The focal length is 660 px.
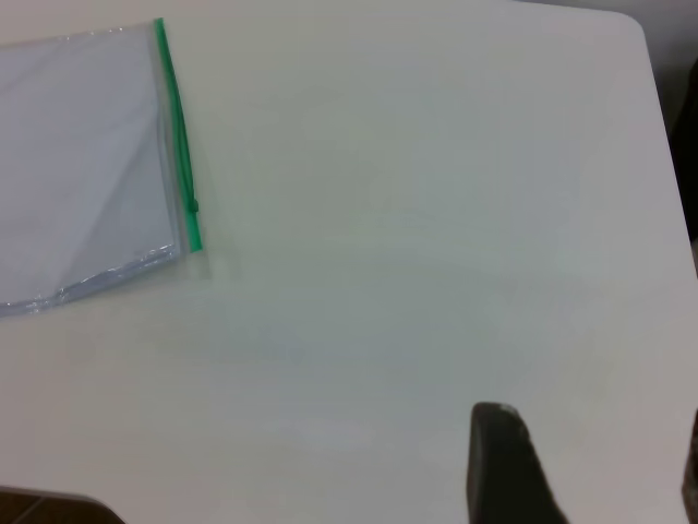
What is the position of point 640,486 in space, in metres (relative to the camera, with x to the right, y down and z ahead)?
(0.208, 0.153, 0.468)

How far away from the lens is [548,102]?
649 millimetres

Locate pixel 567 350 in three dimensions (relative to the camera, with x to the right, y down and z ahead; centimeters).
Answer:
(17.4, 6.5, 51.8)

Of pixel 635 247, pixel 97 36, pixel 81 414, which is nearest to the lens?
pixel 81 414

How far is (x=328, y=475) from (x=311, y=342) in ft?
0.334

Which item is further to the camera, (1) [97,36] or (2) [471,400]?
(1) [97,36]

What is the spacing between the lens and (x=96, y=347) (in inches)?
19.97

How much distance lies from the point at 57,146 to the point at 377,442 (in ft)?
1.271

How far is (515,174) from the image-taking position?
0.603 metres

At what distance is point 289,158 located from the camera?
1.982 ft

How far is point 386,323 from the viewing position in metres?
0.525

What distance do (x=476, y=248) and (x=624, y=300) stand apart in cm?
12.5

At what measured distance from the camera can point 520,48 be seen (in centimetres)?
68.6

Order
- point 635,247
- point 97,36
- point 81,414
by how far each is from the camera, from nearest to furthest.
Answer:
point 81,414 < point 635,247 < point 97,36

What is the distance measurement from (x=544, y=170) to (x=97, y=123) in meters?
0.412

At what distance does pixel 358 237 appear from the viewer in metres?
0.564

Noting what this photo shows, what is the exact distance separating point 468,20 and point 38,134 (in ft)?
1.456

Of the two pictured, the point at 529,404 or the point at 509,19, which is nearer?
the point at 529,404

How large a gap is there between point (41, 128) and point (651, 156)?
561 mm

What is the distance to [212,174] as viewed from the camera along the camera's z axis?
593mm

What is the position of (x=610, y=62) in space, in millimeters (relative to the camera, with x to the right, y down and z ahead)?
(271, -208, 679)

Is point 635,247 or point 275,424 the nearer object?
point 275,424

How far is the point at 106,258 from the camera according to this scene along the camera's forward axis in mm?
545
